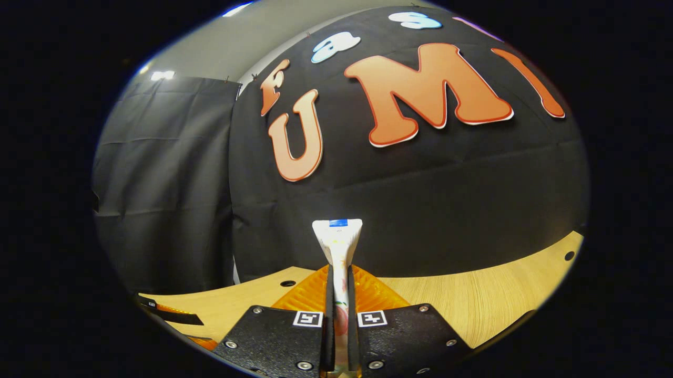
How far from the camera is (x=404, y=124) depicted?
0.312 m

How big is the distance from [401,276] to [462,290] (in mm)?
179

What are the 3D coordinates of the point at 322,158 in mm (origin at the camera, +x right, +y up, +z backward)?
(-45, 113, -466)

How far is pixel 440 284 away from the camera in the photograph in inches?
11.25

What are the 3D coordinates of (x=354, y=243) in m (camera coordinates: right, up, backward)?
(0.015, -0.051, -0.146)

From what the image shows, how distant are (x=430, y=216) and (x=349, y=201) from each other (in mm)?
205

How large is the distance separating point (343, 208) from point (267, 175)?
0.399 metres

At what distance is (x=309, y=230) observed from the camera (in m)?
0.534

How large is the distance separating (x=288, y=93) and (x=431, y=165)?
59.0 cm

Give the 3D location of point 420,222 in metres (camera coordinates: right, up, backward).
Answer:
(0.181, -0.071, -0.335)

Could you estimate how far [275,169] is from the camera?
62.8cm

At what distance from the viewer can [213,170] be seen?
664 millimetres

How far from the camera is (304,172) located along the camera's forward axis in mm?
517

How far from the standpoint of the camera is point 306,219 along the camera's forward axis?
21.16 inches

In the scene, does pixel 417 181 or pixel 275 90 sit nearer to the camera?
pixel 417 181

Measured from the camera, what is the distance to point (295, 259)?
1.975ft

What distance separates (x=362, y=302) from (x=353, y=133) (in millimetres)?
399

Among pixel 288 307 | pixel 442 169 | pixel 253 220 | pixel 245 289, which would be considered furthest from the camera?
pixel 253 220

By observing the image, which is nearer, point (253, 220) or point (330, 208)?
point (330, 208)

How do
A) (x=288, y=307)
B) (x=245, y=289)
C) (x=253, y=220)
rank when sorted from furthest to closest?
(x=253, y=220)
(x=245, y=289)
(x=288, y=307)

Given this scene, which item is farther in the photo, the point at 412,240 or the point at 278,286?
the point at 278,286

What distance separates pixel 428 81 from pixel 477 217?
0.346 metres

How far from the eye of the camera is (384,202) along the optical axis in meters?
0.379
